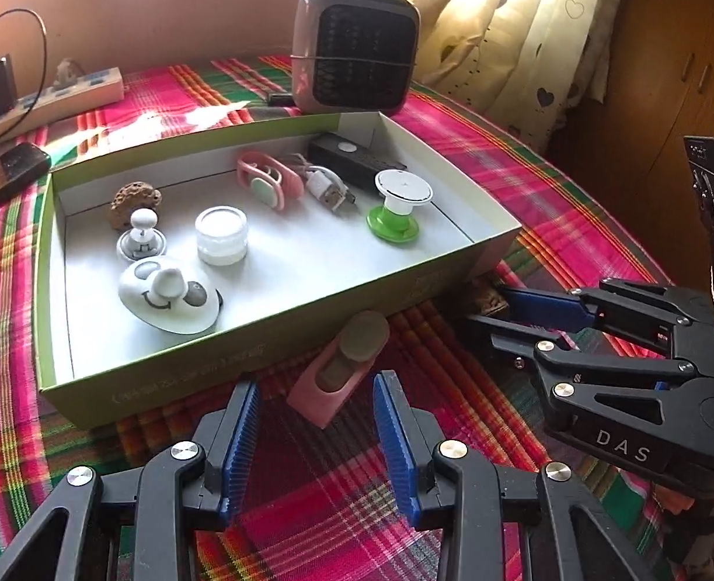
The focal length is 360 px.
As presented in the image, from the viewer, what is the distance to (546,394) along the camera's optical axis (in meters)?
0.110

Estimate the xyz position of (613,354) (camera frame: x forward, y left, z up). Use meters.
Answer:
(0.198, -0.178, -0.043)

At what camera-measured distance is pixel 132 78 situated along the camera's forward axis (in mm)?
340

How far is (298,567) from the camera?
95mm

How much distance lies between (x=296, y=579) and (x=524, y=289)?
0.166 metres

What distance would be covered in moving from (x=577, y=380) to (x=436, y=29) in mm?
705

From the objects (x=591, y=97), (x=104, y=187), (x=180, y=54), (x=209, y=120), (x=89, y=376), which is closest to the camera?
(x=89, y=376)

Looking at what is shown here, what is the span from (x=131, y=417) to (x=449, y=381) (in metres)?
0.137

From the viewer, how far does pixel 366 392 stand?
0.147 metres

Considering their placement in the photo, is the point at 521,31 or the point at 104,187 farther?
the point at 521,31

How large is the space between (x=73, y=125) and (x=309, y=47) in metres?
0.239

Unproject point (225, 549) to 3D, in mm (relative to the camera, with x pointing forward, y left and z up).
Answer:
(93, 42, -89)

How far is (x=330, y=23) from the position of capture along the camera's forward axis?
0.240m

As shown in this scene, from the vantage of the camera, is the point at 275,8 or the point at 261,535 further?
the point at 275,8

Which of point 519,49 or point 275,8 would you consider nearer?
point 275,8

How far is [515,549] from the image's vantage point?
0.110 metres

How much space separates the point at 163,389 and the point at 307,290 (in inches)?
3.31

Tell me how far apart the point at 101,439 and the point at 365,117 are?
0.864ft

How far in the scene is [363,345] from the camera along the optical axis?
5.38 inches

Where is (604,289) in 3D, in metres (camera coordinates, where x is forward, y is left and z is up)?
(0.164, -0.137, 0.000)

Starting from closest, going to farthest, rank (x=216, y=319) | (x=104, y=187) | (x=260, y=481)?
(x=260, y=481), (x=216, y=319), (x=104, y=187)

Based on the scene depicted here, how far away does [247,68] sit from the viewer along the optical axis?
1.321 feet

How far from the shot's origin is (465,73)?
25.67 inches
